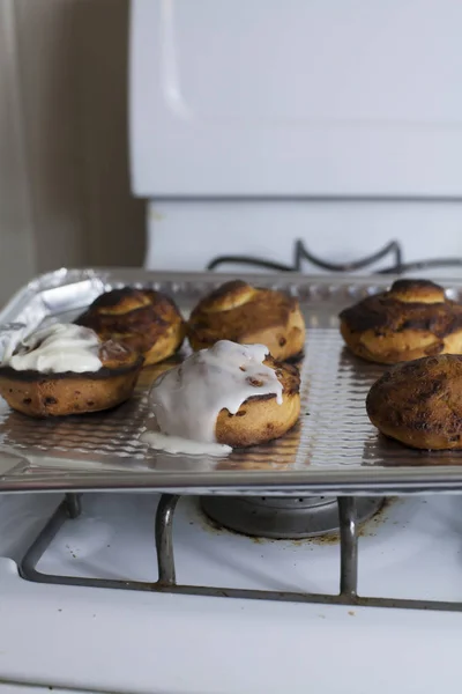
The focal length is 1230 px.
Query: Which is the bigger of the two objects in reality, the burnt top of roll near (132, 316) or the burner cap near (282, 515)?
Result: the burner cap
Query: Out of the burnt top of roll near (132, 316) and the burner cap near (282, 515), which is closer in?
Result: the burner cap
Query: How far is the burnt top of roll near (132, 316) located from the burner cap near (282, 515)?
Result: 21.2 cm
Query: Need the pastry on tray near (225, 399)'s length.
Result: 8.8 cm
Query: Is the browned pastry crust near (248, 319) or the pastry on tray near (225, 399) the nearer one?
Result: the pastry on tray
